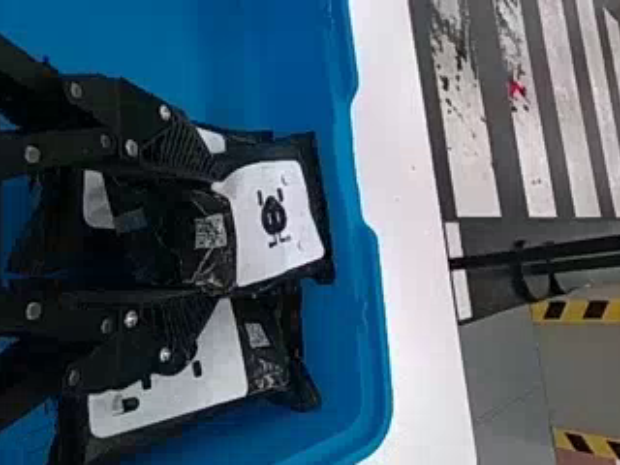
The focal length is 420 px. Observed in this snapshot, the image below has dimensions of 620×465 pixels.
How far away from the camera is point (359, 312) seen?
22.7 cm

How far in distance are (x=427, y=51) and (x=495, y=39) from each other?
750mm

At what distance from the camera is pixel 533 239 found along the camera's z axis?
2.204 m

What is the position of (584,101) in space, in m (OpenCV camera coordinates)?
(2.168, -1.039, 3.111)

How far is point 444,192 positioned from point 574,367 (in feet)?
3.463

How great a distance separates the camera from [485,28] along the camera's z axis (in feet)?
7.292

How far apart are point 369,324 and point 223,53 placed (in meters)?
0.200

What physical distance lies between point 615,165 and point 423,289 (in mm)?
4007

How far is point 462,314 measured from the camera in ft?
5.513

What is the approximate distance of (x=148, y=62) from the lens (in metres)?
0.258

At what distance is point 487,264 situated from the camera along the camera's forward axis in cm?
146.6

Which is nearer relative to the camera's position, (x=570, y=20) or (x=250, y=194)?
(x=250, y=194)

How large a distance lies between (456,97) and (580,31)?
2404 mm

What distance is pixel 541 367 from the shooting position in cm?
198.6

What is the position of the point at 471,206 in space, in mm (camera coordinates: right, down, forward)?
(737, -119, 1854)

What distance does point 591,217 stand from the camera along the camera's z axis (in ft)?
9.283

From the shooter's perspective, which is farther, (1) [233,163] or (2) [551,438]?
(2) [551,438]

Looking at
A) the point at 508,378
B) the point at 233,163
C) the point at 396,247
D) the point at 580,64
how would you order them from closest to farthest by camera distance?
the point at 233,163, the point at 396,247, the point at 508,378, the point at 580,64

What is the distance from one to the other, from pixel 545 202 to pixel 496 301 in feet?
2.916

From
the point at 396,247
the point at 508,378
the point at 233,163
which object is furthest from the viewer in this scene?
the point at 508,378

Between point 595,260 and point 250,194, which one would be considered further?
point 595,260

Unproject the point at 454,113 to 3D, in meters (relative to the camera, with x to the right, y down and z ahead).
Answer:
(0.665, -0.549, 1.877)

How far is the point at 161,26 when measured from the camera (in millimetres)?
267
